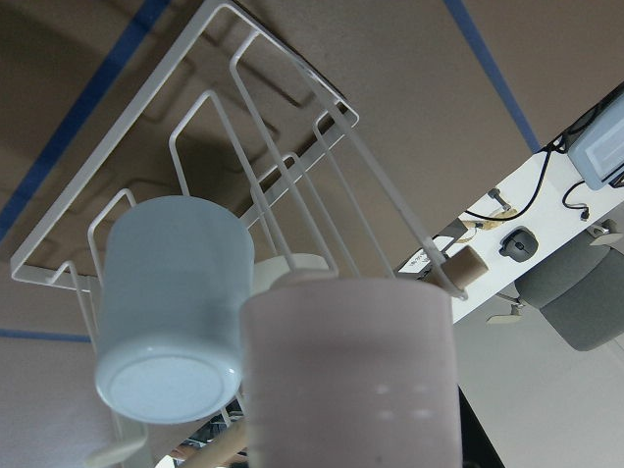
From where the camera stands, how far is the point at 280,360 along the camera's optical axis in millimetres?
116

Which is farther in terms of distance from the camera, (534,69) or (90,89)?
(534,69)

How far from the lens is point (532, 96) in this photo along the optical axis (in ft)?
1.342

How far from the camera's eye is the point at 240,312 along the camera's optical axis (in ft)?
0.447

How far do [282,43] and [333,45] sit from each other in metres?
0.038

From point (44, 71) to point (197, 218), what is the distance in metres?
0.110

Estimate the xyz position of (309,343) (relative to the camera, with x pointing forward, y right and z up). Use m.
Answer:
(0.112, -0.001, -0.027)

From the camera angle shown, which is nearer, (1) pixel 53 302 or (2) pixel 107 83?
(2) pixel 107 83

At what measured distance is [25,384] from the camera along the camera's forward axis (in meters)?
0.422

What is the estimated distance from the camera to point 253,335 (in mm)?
124

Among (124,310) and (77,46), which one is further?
(77,46)

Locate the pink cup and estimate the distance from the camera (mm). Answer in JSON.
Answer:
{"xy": [351, 383], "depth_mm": 108}

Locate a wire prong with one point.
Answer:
(292, 156)

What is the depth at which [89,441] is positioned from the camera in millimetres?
575

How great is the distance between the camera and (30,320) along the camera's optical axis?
0.359m

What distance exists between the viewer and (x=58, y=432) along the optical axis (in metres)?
0.522

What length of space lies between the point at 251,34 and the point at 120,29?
66 mm

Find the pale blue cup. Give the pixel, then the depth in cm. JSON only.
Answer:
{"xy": [175, 304], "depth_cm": 17.5}

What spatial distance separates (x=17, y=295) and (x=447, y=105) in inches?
14.26

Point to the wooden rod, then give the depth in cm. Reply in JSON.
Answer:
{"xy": [468, 267], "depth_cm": 18.0}

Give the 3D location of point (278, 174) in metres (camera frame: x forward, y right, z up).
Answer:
(0.343, -0.026, 0.045)
